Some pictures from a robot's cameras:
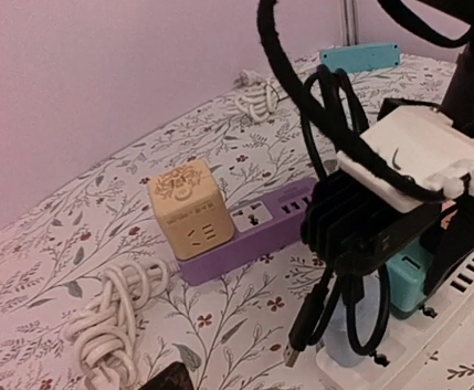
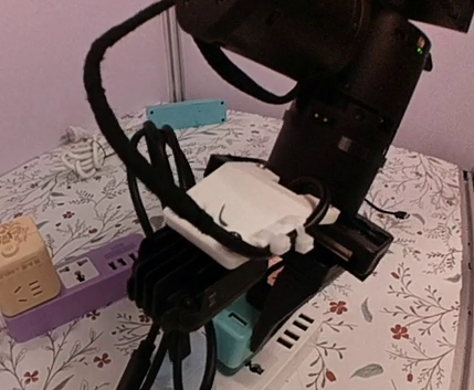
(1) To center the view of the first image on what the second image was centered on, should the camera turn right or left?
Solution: right
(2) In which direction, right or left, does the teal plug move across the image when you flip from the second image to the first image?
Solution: right
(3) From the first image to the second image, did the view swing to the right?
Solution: yes
